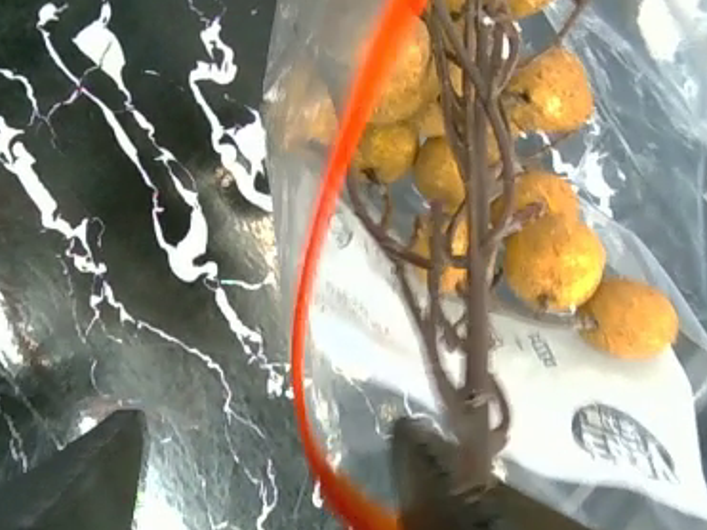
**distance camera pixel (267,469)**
Approximately 27.7 centimeters

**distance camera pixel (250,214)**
Approximately 28.1 centimeters

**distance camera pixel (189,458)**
Approximately 26.0 centimeters

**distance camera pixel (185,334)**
Approximately 26.3 centimeters

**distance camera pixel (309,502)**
Approximately 28.6 centimeters

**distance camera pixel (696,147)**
Approximately 42.9 centimeters

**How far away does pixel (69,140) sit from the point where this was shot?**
Approximately 24.6 centimeters

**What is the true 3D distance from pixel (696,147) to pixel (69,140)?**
Approximately 33.5 centimeters

